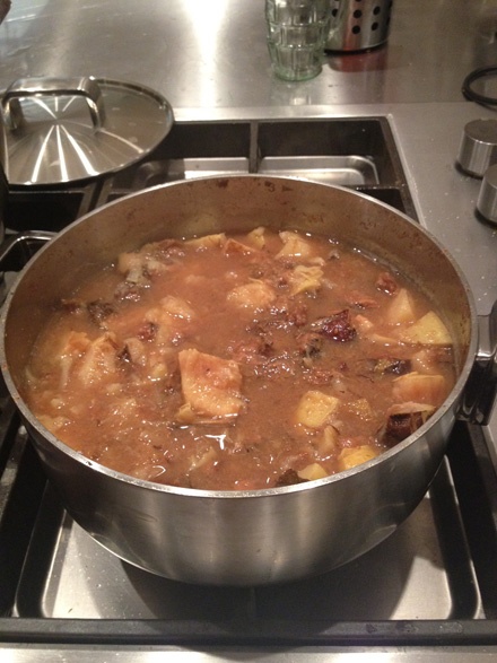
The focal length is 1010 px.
The meat chunk at <209, 385> is roughly 4.0 cm across.
The meat chunk at <209, 385> appears at a camera distance of 54.7 cm.
